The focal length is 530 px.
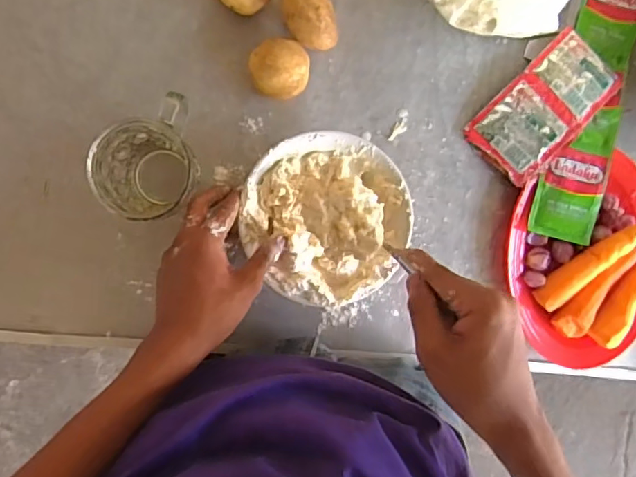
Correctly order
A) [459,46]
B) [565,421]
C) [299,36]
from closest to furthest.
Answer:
1. [299,36]
2. [459,46]
3. [565,421]

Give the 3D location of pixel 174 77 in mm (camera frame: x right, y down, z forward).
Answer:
(-136, -154, 506)

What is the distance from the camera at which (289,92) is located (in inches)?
19.23

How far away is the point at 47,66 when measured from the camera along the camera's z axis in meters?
0.497

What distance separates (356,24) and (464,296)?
303 mm

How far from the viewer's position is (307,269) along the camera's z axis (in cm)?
48.7

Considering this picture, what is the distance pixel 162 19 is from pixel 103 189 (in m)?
0.196

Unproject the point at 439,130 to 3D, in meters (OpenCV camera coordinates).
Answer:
(0.123, -0.109, 0.538)

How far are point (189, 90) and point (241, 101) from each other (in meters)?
0.050

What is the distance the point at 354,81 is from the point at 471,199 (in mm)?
169

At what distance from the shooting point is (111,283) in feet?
1.693

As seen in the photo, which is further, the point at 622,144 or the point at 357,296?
the point at 622,144

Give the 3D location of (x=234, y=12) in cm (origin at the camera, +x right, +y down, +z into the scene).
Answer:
(-7.8, -21.0, 49.3)

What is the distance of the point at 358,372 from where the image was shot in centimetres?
41.0

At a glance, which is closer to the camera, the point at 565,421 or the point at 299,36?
the point at 299,36

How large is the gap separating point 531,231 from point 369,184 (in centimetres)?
17.9

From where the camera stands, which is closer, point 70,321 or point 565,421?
point 70,321

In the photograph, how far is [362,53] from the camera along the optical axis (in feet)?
1.724

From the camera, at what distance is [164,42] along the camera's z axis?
0.503 m

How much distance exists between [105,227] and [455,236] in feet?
1.147

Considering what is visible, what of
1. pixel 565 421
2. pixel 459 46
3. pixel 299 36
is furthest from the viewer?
pixel 565 421

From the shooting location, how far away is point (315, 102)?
52.5 cm

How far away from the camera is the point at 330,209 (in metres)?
0.408
